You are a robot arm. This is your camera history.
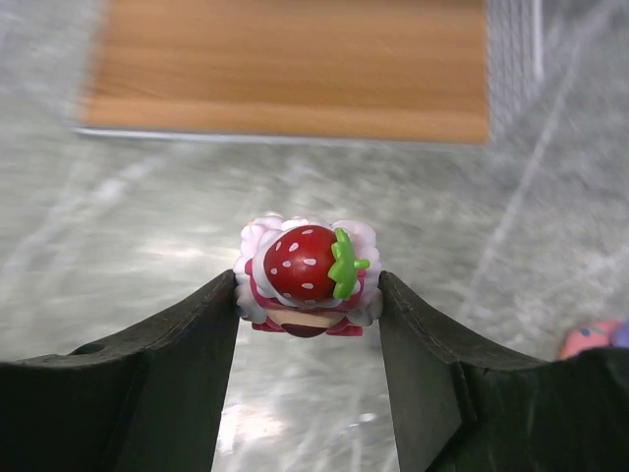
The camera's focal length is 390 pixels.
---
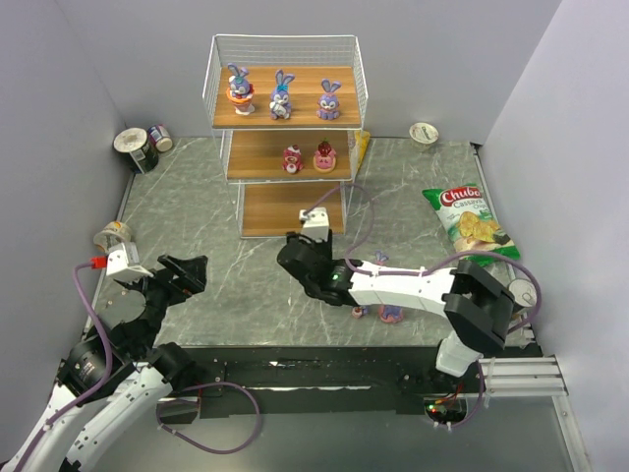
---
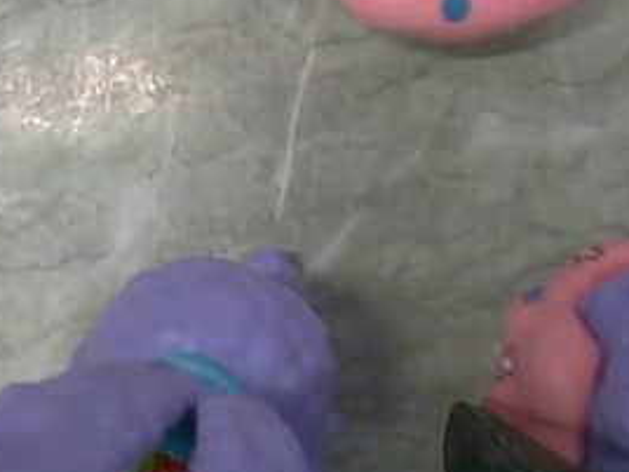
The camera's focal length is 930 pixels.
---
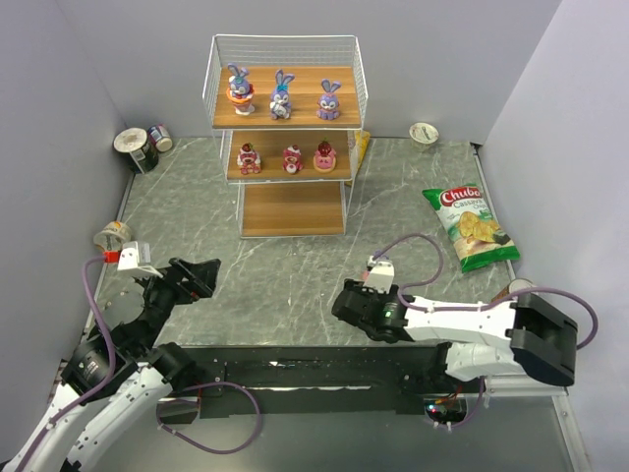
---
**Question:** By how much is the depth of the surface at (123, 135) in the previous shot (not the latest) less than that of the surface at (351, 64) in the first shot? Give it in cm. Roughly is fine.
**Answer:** 10cm

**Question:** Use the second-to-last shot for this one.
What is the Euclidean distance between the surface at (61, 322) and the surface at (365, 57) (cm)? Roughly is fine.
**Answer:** 8cm

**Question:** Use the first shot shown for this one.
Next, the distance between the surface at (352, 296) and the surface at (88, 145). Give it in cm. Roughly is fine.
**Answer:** 26cm

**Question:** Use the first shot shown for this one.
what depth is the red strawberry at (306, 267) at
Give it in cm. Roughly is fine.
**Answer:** 11cm

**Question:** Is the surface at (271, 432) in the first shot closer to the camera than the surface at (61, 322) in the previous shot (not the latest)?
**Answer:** nope

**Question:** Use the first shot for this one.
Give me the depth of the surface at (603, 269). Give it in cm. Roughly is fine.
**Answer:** 25cm

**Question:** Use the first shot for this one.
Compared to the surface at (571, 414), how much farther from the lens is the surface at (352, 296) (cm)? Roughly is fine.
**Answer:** 9cm

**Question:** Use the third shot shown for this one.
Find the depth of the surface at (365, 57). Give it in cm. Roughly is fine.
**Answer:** 17cm

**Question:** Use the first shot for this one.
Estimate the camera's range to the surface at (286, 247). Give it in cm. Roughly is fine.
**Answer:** 11cm

